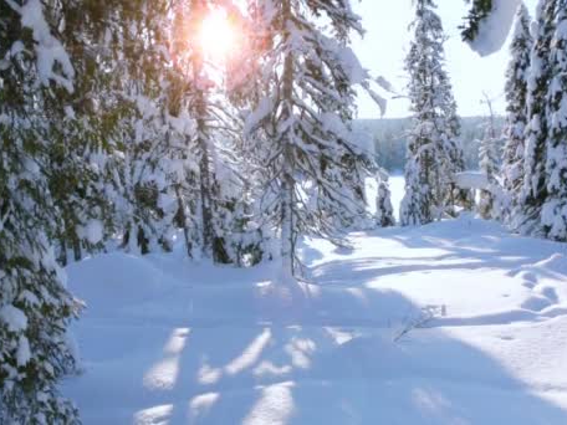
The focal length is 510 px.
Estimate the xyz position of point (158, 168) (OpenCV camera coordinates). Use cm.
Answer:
(-368, -130, 1492)

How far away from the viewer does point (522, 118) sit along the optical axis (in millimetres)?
23196

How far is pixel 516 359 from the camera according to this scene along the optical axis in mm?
5454

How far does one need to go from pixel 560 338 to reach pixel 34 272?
560 cm

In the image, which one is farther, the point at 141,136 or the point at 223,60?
the point at 141,136

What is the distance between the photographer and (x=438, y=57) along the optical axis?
29168 millimetres

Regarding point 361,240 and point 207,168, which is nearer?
point 207,168

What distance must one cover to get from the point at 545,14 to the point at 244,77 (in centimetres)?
1222

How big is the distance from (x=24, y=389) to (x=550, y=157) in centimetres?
1681

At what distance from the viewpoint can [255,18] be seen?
9962 mm

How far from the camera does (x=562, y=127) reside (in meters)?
16.1

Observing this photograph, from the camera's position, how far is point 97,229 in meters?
3.87

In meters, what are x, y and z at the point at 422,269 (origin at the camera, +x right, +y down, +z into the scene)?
(3.16, 1.29, 11.84)

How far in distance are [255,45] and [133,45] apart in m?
5.87

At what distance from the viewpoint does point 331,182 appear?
11.3 meters

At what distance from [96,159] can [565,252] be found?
40.0 ft

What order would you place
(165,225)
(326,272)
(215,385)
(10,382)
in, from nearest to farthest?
(10,382), (215,385), (326,272), (165,225)

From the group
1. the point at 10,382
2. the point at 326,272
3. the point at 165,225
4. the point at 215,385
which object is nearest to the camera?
the point at 10,382

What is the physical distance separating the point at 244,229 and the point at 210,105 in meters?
3.54

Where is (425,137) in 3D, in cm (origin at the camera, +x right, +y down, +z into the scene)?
(839, -444, 3064)

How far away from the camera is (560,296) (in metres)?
8.11

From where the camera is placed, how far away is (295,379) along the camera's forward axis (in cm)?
519

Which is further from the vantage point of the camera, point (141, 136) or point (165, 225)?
point (165, 225)
